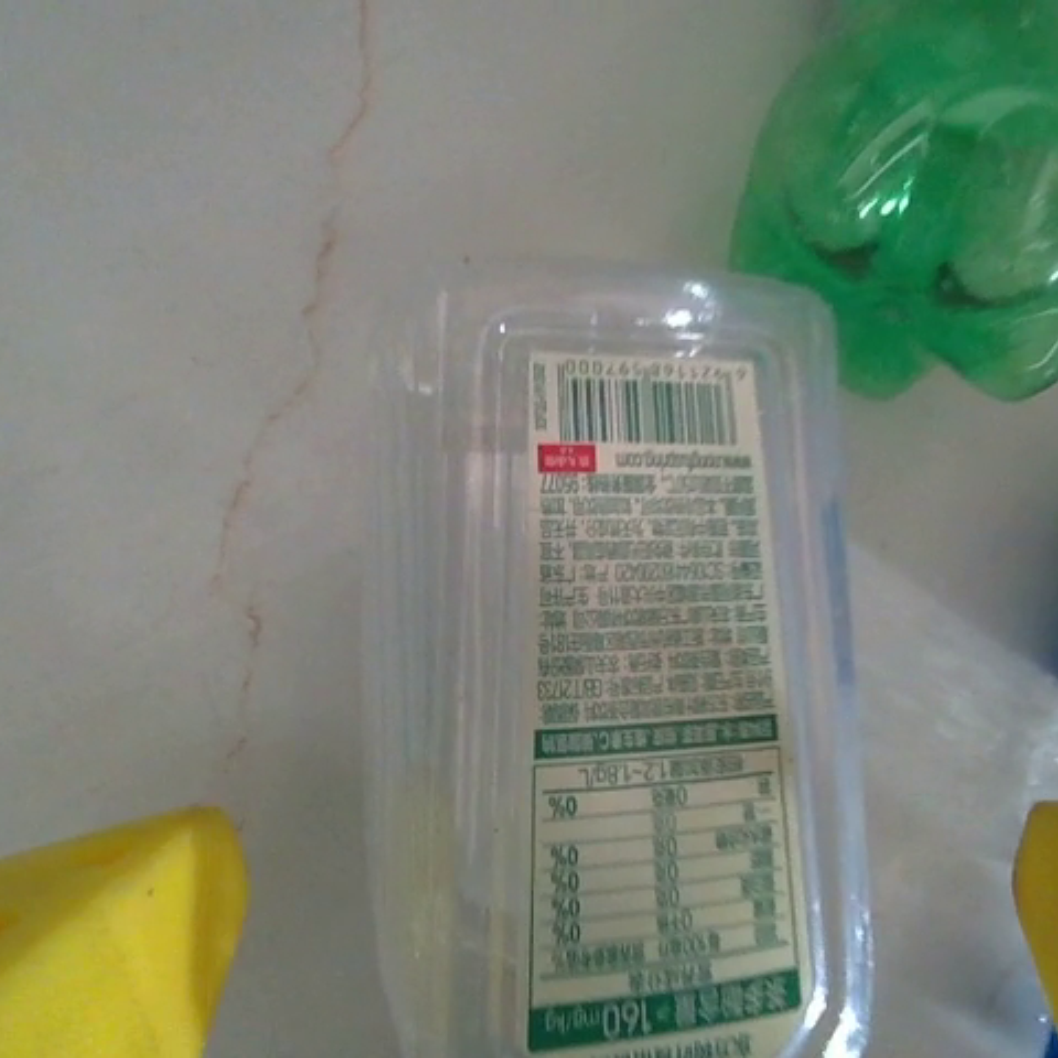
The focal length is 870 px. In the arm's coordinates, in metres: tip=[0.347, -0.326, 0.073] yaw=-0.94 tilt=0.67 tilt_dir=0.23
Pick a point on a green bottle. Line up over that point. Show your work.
Green bottle: pixel (953, 170)
Spot straight below the gripper: (628, 850)
Gap right in the image: about 0.048 m
Gap up in the image: about 0.085 m
Image right, in the arm's axes = (cos(yaw), sin(yaw)) = (cos(-0.94), sin(-0.94)) = (0.590, -0.808)
Image up, in the arm's axes = (-sin(yaw), cos(yaw)) = (0.808, 0.590)
Move = gap right * image right + gap up * image up = 0.048 * (0.590, -0.808) + 0.085 * (0.808, 0.590) = (0.097, 0.011) m
Target = tip + move = (0.347, -0.326) + (0.097, 0.011) = (0.444, -0.315) m
Distance to move = sqrt(0.097^2 + 0.011^2) = 0.098 m
Lined up to begin with (within 0.02 m)? 0.098 >= 0.02, so no
